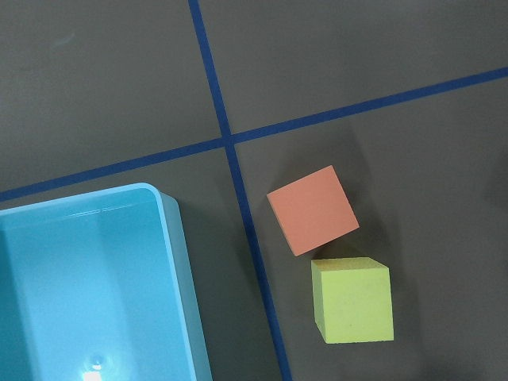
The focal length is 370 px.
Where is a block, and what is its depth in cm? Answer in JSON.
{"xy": [313, 210], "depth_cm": 32.7}
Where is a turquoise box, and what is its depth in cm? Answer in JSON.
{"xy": [98, 295], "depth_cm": 38.5}
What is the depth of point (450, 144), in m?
0.39
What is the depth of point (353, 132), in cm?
38.6
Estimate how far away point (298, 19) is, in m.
0.39
